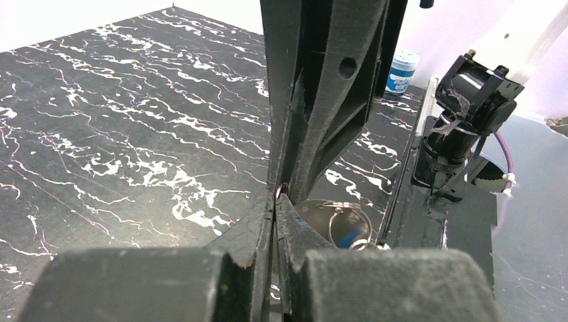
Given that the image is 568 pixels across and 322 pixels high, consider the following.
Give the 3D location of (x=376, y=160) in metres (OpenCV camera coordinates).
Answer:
(0.146, -0.005, 0.433)

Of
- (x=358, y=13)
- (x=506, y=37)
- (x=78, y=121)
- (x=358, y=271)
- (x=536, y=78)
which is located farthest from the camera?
(x=536, y=78)

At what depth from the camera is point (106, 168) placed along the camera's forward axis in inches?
13.85

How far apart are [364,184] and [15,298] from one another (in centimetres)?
37.8

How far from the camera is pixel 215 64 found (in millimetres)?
586

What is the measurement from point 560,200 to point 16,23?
37.76 inches

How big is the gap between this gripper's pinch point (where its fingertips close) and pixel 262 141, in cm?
28.6

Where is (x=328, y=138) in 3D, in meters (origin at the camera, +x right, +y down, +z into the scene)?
(0.026, -0.013, 0.154)

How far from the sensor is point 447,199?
1.289ft

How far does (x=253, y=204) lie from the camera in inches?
13.49

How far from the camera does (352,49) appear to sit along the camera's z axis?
12.7 cm

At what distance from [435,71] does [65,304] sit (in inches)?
30.01

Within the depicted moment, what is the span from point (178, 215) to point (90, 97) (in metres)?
0.279

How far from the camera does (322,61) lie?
0.143 m

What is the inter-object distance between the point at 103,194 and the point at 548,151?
2.339 feet

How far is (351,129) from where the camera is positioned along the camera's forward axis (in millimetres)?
184

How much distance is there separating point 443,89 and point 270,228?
0.393m

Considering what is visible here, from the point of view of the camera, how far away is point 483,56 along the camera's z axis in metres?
0.356

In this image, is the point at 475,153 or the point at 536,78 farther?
the point at 536,78

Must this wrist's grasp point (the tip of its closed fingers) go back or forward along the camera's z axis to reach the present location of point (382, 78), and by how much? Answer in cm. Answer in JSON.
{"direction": "forward", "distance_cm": 2.1}

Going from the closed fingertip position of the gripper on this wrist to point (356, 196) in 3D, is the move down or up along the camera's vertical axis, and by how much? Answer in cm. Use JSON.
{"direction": "down", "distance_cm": 2.4}

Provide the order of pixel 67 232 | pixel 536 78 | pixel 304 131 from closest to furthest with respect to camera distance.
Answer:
pixel 304 131
pixel 67 232
pixel 536 78

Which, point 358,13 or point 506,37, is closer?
point 358,13

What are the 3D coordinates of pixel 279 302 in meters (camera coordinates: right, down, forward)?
(0.001, 0.127, 0.264)

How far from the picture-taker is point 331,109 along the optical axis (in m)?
0.138

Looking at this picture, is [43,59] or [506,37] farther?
[43,59]

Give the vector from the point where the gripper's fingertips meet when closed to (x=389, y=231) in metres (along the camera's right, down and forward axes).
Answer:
(0.134, 0.062, 0.194)
